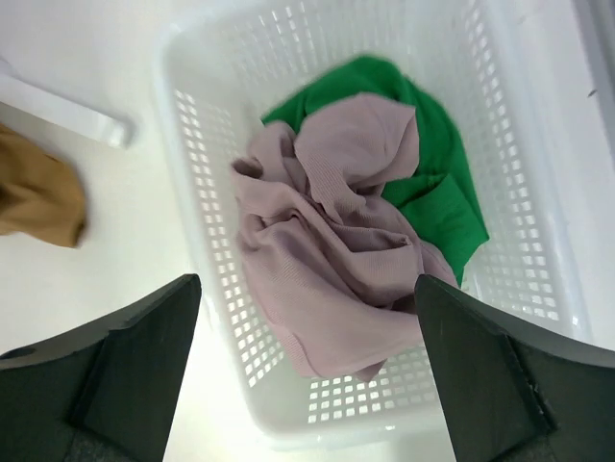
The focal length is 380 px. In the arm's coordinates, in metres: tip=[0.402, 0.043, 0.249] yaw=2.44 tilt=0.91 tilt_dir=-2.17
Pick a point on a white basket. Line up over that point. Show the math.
White basket: pixel (184, 144)
Where the gripper would land: (328, 269)
Error right in the image: about -0.116 m
Error up in the image: about 0.096 m
Image right, in the arm's axes = (cos(yaw), sin(yaw)) = (cos(2.44), sin(2.44)) = (-0.764, 0.645)
Image up, in the arm's axes = (-sin(yaw), cos(yaw)) = (-0.645, -0.764)
Move = error right * image right + error up * image up = -0.116 * (-0.764, 0.645) + 0.096 * (-0.645, -0.764) = (0.027, -0.148) m
New position = tip + move = (0.402, 0.043) + (0.027, -0.148) = (0.429, -0.105) m
Length of the move = sqrt(0.027^2 + (-0.148)^2) = 0.150 m
Lined up before the move (within 0.02 m)? 0.150 >= 0.02, so no
